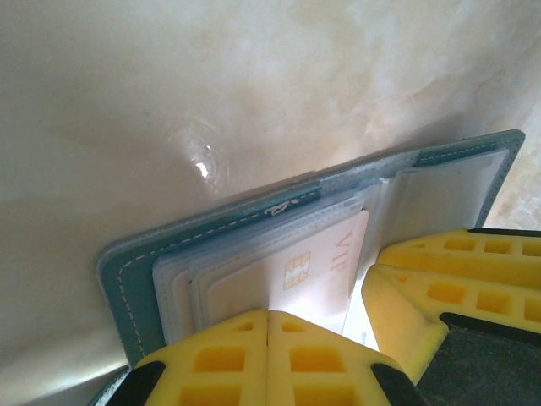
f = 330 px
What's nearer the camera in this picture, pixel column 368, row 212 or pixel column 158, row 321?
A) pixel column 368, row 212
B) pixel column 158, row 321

B) pixel column 158, row 321

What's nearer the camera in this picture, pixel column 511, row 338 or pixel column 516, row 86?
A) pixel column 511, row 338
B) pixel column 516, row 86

A) pixel column 511, row 338

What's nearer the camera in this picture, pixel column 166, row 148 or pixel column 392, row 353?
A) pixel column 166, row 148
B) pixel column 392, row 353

A) pixel column 166, row 148

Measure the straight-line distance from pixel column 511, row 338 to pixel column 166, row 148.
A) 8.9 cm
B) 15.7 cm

A) 8.9 cm

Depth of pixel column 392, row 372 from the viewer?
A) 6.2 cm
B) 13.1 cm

A) 6.2 cm

